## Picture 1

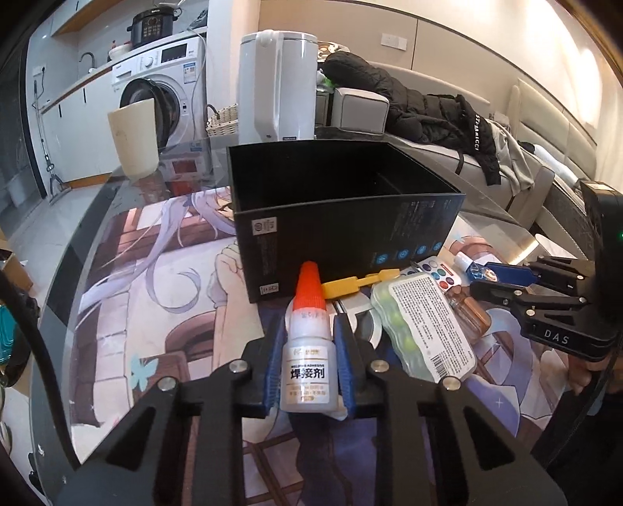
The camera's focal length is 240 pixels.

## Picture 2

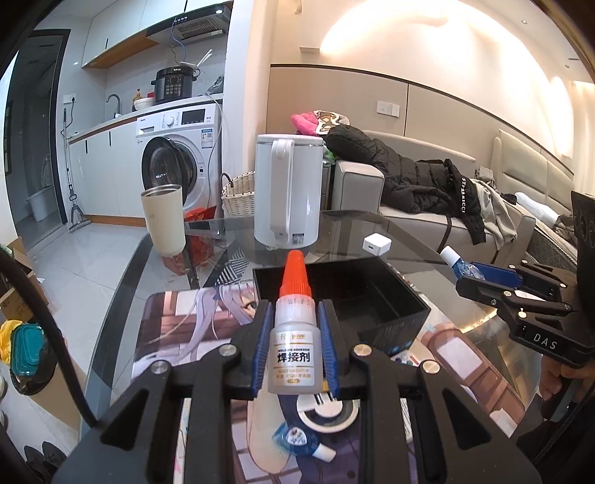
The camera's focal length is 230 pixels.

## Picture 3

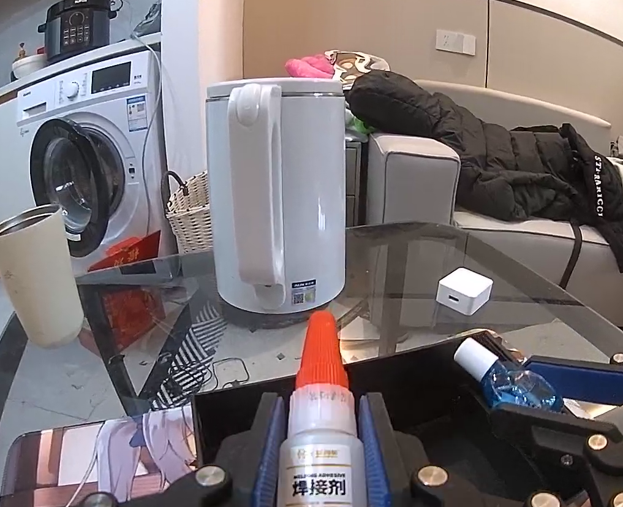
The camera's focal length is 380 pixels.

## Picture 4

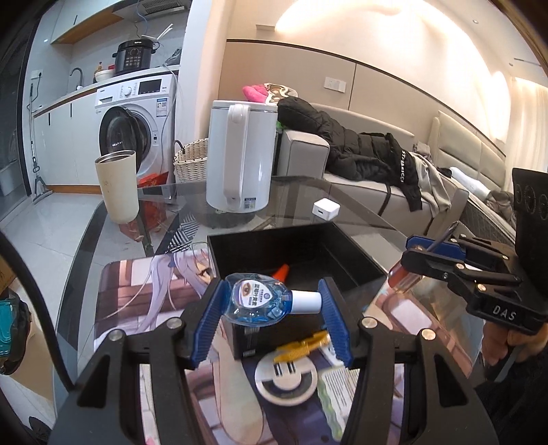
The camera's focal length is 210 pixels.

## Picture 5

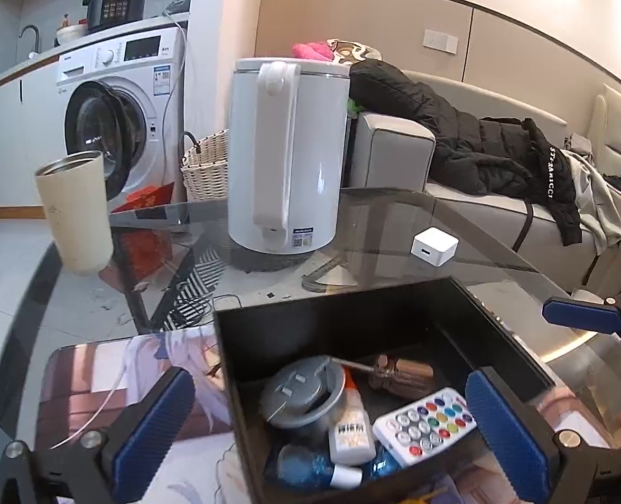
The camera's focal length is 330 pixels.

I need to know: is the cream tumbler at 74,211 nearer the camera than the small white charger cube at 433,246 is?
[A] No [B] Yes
B
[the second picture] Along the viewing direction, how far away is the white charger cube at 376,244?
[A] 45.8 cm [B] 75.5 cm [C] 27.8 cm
A
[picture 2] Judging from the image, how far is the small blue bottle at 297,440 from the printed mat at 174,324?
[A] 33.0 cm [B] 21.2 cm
B
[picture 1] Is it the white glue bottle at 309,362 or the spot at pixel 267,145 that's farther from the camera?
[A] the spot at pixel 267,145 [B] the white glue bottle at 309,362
A
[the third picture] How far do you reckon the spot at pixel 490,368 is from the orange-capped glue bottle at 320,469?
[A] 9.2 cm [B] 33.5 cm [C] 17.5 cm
A
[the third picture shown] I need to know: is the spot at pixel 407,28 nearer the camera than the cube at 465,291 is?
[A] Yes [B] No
B
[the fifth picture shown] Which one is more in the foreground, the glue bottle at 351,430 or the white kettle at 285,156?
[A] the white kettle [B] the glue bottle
B
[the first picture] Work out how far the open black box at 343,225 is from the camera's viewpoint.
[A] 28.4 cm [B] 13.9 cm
B
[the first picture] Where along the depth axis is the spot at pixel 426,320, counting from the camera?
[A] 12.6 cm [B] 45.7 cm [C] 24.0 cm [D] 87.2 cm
A
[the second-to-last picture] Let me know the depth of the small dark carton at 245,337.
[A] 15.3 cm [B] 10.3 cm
A
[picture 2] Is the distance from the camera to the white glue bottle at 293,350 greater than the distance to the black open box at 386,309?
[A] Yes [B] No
B
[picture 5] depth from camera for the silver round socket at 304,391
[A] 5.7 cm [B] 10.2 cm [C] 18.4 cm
C
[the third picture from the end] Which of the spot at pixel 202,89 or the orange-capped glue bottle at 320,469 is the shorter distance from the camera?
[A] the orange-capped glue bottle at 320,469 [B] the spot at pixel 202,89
A
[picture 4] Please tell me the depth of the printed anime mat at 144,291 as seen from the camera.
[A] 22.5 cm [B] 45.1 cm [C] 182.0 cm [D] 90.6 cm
A
